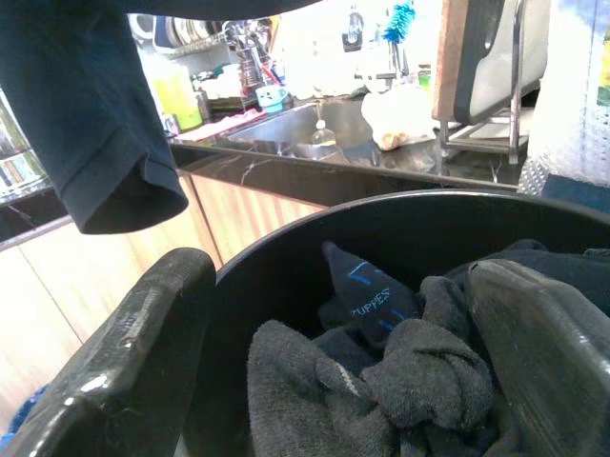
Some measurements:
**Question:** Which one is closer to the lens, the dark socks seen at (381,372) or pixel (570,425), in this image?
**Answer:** pixel (570,425)

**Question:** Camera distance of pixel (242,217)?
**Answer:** approx. 124.1cm

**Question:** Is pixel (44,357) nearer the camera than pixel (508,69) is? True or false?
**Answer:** false

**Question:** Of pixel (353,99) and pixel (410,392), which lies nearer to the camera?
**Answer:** pixel (410,392)

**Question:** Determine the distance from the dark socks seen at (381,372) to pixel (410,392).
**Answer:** approx. 1.6cm

